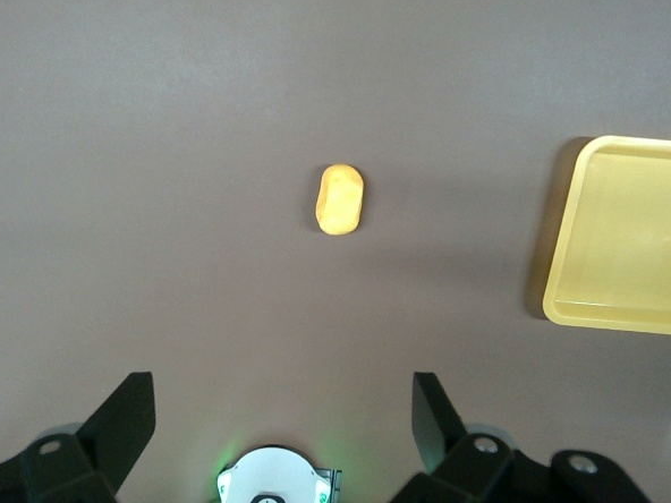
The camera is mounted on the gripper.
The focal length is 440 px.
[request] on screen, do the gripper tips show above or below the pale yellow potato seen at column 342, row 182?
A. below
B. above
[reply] A
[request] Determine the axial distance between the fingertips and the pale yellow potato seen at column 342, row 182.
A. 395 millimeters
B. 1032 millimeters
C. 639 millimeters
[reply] A
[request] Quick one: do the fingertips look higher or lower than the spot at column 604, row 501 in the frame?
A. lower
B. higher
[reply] B
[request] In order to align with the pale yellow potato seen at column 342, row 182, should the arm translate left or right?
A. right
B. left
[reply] A
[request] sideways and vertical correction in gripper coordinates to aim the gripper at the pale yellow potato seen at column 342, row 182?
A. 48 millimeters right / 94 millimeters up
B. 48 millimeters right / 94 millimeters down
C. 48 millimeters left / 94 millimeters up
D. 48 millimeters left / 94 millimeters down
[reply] A
